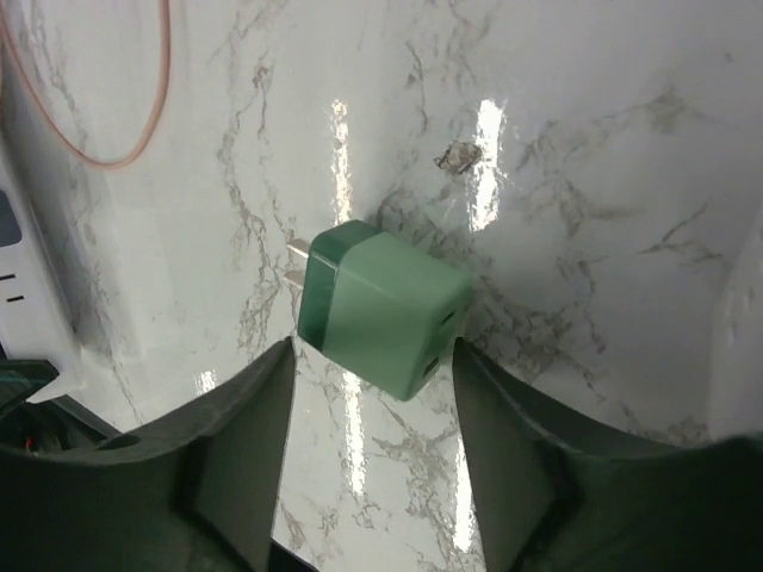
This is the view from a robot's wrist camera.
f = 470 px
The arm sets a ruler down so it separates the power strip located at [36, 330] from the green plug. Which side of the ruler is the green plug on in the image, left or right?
right
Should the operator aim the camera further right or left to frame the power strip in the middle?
left
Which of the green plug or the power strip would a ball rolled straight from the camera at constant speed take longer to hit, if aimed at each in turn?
the power strip
